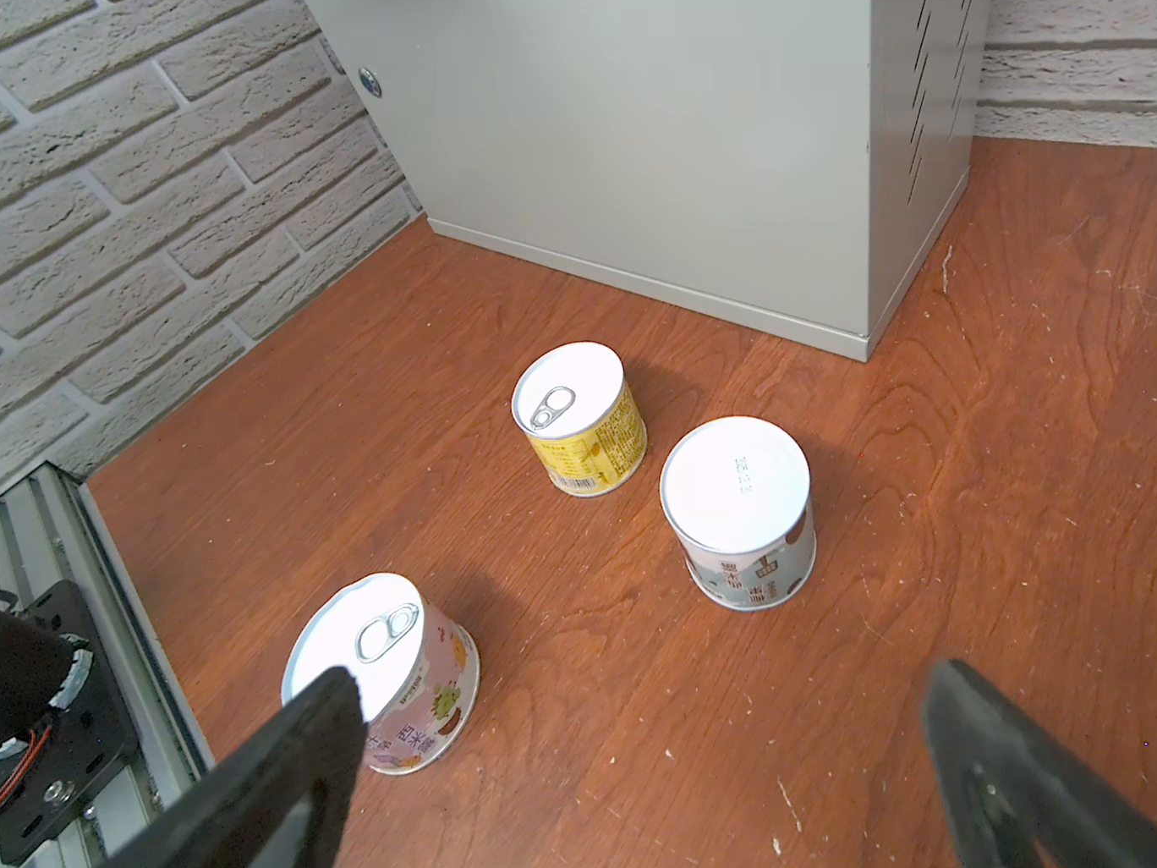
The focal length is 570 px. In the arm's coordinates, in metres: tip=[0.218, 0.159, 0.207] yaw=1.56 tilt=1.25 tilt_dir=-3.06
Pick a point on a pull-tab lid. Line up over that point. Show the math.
Pull-tab lid: at (362, 633)
Spot straight below the gripper: (769, 856)
Error right in the picture ≈ -0.187 m
Error up in the picture ≈ 0.085 m
Picture right, in the arm's axes = (cos(yaw), sin(yaw)) = (cos(1.56), sin(1.56)) = (0.011, 1.000)
Picture up, in the arm's axes = (-sin(yaw), cos(yaw)) = (-1.000, 0.011)
Move = error right × picture right + error up × picture up = -0.187 × (0.011, 1.000) + 0.085 × (-1.000, 0.011) = (-0.087, -0.186) m
Goal = tip + move = (0.218, 0.159) + (-0.087, -0.186) = (0.131, -0.027) m
Length of the move = √((-0.087)² + (-0.186)²) = 0.205 m
Lined up before the move (within 0.02 m)? 0.205 ≥ 0.02, so no
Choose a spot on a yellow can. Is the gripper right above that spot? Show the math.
Yellow can: at (576, 414)
Spot straight below the gripper: (769, 856)
Error right in the picture ≈ -0.079 m
Error up in the picture ≈ 0.196 m
Picture right, in the arm's axes = (cos(yaw), sin(yaw)) = (cos(1.56), sin(1.56)) = (0.011, 1.000)
Picture up, in the arm's axes = (-sin(yaw), cos(yaw)) = (-1.000, 0.011)
Move = error right × picture right + error up × picture up = -0.079 × (0.011, 1.000) + 0.196 × (-1.000, 0.011) = (-0.197, -0.077) m
Goal = tip + move = (0.218, 0.159) + (-0.197, -0.077) = (0.021, 0.082) m
Length of the move = √((-0.197)² + (-0.077)²) = 0.212 m
Lined up (within 0.02 m)? 0.212 ≥ 0.02, so no
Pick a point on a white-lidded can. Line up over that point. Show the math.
White-lidded can: at (734, 489)
Spot straight below the gripper: (769, 856)
Error right in the picture ≈ 0.010 m, after correcting for the viewing angle (in raw pixels, the point is left of the landing spot)
Error up in the picture ≈ 0.129 m
Picture right, in the arm's axes = (cos(yaw), sin(yaw)) = (cos(1.56), sin(1.56)) = (0.011, 1.000)
Picture up, in the arm's axes = (-sin(yaw), cos(yaw)) = (-1.000, 0.011)
Move = error right × picture right + error up × picture up = 0.010 × (0.011, 1.000) + 0.129 × (-1.000, 0.011) = (-0.129, 0.011) m
Goal = tip + move = (0.218, 0.159) + (-0.129, 0.011) = (0.089, 0.170) m
Length of the move = √((-0.129)² + 0.011²) = 0.129 m
Lined up before the move (within 0.02 m)? 0.129 ≥ 0.02, so no
